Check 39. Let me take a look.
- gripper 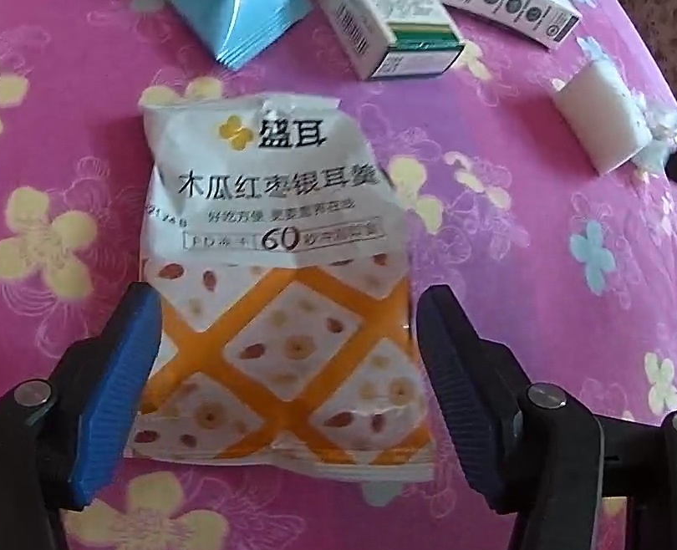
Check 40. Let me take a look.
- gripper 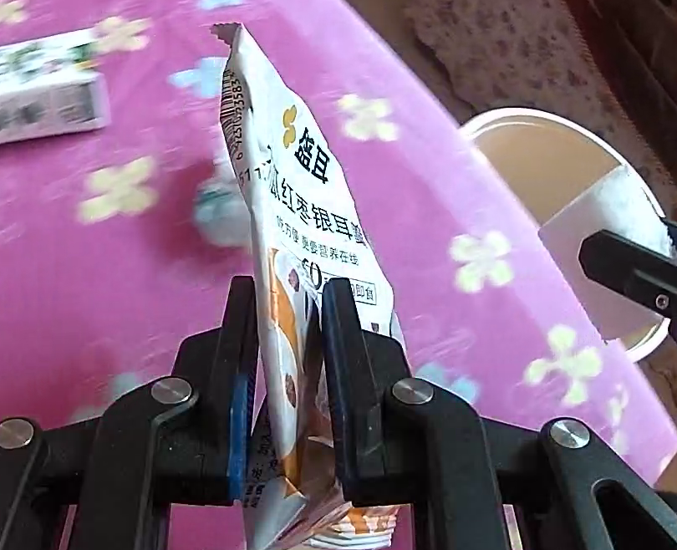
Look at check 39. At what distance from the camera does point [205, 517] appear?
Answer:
Estimated at 5in.
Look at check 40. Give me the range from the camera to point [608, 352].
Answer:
10in, roughly.
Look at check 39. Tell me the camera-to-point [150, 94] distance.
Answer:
Close to 7in.
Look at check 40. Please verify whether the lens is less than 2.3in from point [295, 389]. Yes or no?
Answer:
no
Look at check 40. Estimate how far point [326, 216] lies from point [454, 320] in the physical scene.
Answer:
Roughly 5in.
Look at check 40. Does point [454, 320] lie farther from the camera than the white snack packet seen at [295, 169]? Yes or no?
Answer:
yes
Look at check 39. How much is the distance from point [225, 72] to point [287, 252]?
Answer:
Just about 3in.
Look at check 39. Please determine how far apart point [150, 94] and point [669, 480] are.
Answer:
roughly 8in
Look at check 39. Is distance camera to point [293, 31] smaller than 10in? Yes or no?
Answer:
yes
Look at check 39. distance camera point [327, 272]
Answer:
The camera is 6in from point [327, 272].
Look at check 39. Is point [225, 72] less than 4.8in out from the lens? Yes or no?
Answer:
no
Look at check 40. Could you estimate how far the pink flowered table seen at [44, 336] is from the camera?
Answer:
The pink flowered table seen at [44, 336] sits about 7in away.
